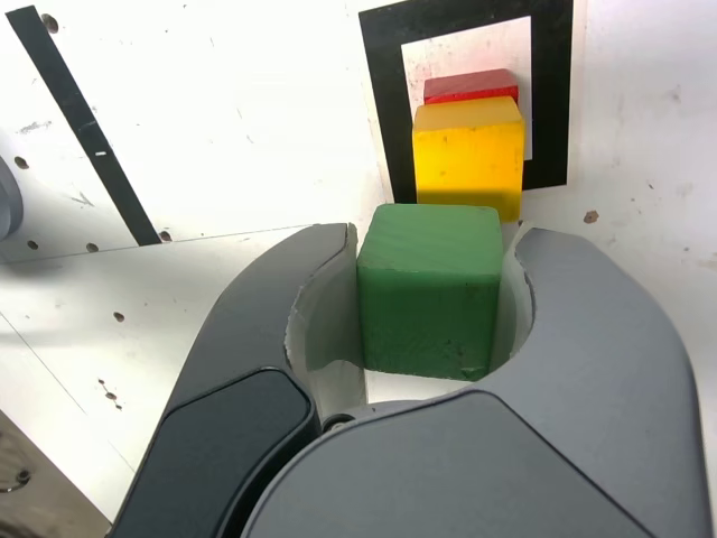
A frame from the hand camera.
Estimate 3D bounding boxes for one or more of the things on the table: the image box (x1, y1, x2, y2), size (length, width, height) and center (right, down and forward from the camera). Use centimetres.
1. yellow block: [412, 96, 525, 221]; [3.9, 3.9, 8.3]; [4.7, -5.9, 19.8] cm

